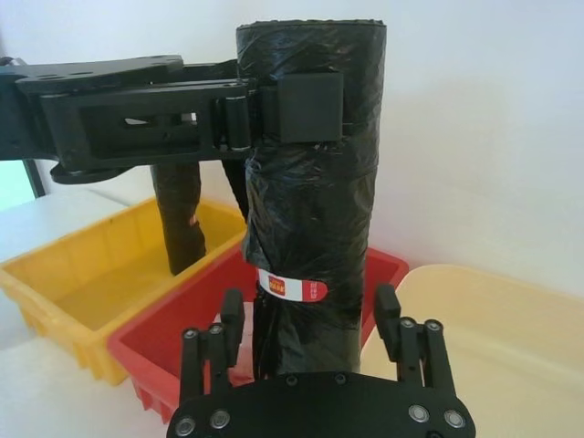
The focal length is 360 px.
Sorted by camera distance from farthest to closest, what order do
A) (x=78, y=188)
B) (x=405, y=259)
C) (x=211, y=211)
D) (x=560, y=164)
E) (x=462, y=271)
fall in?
(x=78, y=188) → (x=211, y=211) → (x=405, y=259) → (x=462, y=271) → (x=560, y=164)

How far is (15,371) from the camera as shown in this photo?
1.119 feet

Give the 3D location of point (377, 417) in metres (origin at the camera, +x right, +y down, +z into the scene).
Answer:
(0.024, 0.056, 0.101)

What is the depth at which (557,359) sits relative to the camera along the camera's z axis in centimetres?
33.9

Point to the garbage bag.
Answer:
[310, 202]

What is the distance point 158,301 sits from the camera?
326mm

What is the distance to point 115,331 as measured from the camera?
296mm

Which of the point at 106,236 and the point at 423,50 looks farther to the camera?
the point at 106,236

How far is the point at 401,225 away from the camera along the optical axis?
16.00 inches

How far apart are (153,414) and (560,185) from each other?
0.399m

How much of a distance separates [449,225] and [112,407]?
36.3 centimetres

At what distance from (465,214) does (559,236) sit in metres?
0.080

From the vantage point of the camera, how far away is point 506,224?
33.9cm

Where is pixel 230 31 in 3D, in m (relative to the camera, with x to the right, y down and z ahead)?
(-0.075, -0.223, 0.423)

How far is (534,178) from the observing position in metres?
0.310

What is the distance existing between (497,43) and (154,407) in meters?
0.415

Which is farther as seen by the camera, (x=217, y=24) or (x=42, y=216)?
(x=42, y=216)

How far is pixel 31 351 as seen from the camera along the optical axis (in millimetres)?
359
